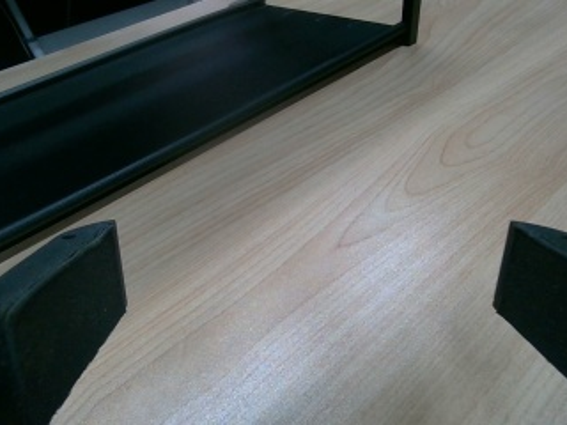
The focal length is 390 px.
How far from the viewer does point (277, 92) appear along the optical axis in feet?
1.00

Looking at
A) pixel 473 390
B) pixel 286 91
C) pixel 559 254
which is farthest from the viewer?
pixel 286 91

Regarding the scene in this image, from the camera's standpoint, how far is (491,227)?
0.656 feet

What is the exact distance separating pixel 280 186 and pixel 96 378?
0.465 ft

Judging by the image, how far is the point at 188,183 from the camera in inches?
10.00

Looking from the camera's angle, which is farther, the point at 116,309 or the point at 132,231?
the point at 132,231

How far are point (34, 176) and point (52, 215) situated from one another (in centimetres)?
4.4

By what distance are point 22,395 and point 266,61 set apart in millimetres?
339

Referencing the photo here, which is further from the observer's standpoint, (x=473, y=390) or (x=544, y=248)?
(x=473, y=390)

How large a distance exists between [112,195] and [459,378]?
22.1cm

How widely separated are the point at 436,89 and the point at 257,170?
16.7cm

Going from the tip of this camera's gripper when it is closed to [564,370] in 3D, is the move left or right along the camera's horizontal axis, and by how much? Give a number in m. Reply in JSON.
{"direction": "right", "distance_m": 0.052}

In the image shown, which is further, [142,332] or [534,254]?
[142,332]

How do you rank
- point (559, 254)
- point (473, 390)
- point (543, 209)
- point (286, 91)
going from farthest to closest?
point (286, 91) → point (543, 209) → point (473, 390) → point (559, 254)

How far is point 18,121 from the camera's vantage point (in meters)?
0.32

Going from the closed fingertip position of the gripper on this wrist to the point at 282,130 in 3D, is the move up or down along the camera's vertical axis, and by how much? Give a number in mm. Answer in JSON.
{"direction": "up", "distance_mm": 70}

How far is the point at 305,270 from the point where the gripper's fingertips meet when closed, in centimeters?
8.1

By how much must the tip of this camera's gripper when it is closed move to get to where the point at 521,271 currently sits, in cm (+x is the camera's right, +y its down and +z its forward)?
(4.9, 0.6, -2.4)

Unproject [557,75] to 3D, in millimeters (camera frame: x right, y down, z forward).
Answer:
(216, -108, 310)

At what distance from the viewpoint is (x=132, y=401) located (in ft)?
0.50

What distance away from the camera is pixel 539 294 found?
0.280 ft

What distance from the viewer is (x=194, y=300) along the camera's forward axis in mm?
185

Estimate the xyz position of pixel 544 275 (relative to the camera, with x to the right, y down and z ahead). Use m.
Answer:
(0.056, 0.013, 0.084)

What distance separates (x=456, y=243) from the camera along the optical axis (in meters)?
0.19

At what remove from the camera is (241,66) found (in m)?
0.35

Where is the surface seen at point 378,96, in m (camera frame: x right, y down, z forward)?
(0.076, -0.094, 0.315)

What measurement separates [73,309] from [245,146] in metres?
0.22
